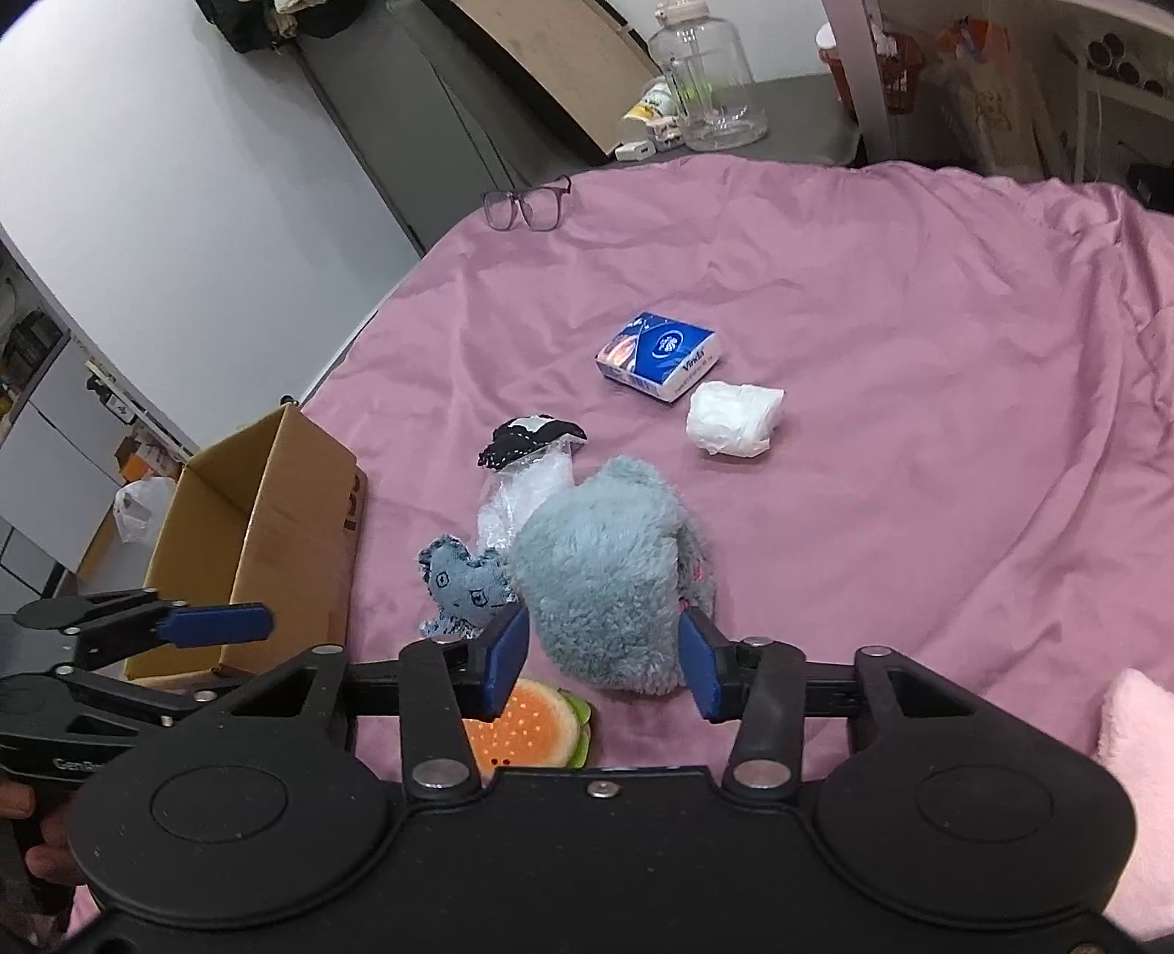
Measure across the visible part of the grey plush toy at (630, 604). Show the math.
Actual size ≈ 9.4 cm
Endpoints: (560, 491), (680, 684)
Apparent size = √((680 − 560)² + (684 − 491)²) = 227 px
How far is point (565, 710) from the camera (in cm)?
21.8
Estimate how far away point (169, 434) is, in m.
1.206
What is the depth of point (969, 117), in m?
0.512
